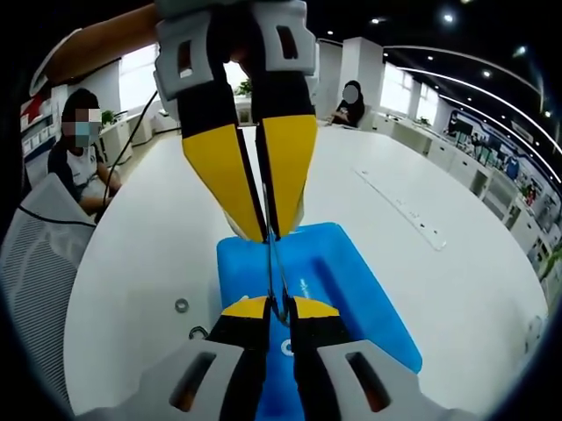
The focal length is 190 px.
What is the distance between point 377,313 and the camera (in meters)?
0.123

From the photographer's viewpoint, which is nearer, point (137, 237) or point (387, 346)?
point (387, 346)

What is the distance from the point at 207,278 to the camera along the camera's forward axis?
18.3 centimetres

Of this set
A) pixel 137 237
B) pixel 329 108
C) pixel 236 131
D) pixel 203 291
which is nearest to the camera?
pixel 236 131

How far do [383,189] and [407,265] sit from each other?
0.690 ft

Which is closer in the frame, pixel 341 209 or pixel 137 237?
pixel 137 237

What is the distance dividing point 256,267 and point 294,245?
1.78 inches

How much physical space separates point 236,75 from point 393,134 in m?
2.861

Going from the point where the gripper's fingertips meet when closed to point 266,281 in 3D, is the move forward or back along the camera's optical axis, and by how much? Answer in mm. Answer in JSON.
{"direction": "forward", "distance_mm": 58}

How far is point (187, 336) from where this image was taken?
128mm

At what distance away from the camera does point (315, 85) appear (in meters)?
0.067

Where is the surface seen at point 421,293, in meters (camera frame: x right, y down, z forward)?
(0.177, 0.100, 0.171)

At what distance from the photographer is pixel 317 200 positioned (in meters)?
0.313

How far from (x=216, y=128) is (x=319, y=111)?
185.49 inches

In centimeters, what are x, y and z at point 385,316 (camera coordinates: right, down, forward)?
(8.1, 8.0, 11.4)

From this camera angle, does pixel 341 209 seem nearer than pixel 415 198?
Yes

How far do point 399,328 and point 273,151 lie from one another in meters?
0.145

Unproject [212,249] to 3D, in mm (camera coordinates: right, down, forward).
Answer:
(-87, 43, 216)

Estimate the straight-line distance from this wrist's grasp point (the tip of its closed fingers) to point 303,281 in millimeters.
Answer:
65

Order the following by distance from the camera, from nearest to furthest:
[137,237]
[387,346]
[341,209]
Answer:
1. [387,346]
2. [137,237]
3. [341,209]

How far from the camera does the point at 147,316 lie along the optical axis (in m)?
0.133

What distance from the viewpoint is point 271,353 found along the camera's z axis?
0.412 feet

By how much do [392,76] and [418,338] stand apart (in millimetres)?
5835

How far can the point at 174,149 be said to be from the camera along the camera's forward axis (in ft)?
1.636

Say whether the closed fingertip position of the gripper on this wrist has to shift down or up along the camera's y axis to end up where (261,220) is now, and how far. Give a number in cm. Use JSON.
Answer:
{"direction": "up", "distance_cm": 5.9}

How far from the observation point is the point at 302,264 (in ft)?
0.668

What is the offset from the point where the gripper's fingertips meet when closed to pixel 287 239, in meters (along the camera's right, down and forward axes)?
(0.001, -0.038, 0.052)
